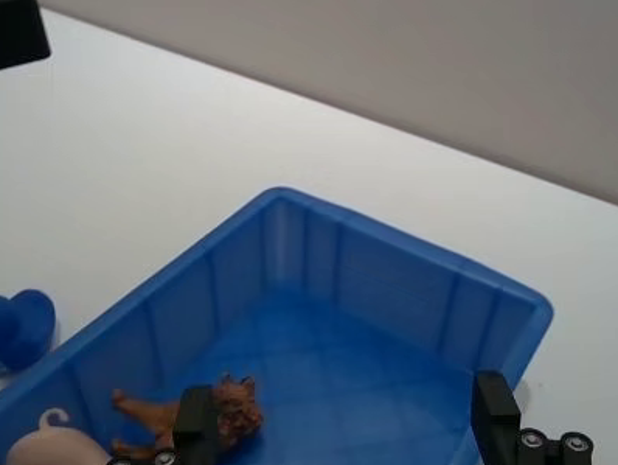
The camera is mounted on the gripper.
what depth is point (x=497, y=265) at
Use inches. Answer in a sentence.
Point (x=497, y=265) sits about 16.9 in away.
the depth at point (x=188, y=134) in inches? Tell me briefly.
Maybe 21.6 in.
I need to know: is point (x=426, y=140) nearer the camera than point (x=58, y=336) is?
No.
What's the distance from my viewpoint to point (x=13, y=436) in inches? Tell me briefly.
Somewhere near 10.0 in.
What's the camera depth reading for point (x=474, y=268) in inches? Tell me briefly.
12.6 in from the camera.
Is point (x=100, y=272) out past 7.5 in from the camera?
Yes.
